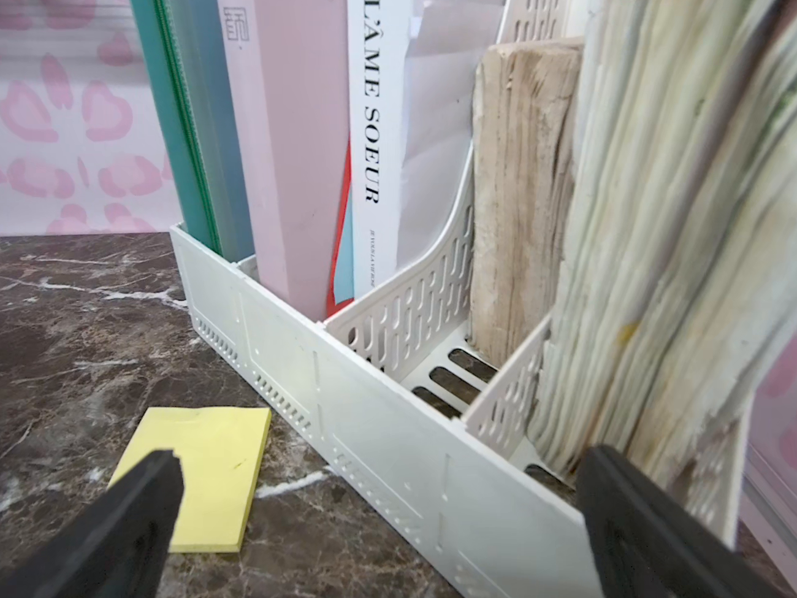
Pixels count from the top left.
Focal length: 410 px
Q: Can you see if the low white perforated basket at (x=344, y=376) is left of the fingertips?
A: Yes.
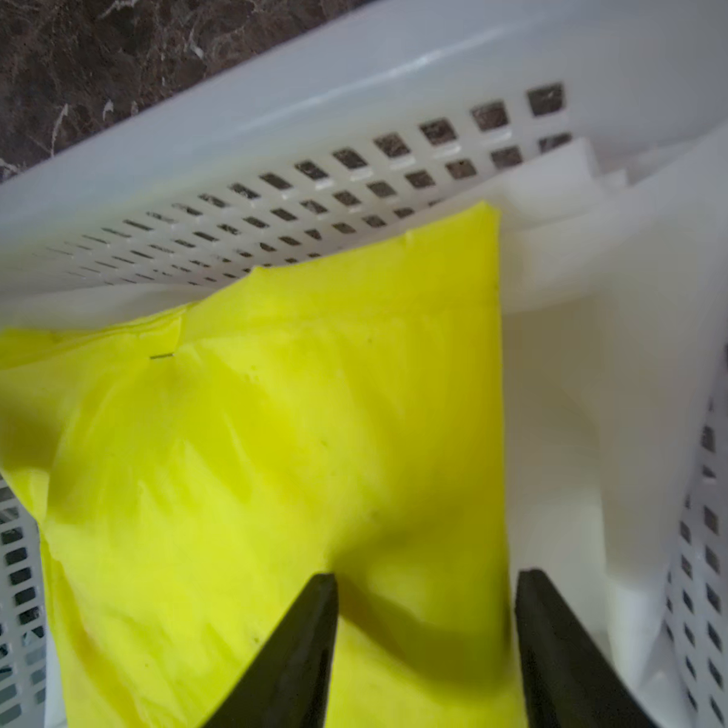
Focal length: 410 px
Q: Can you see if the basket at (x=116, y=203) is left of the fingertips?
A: Yes.
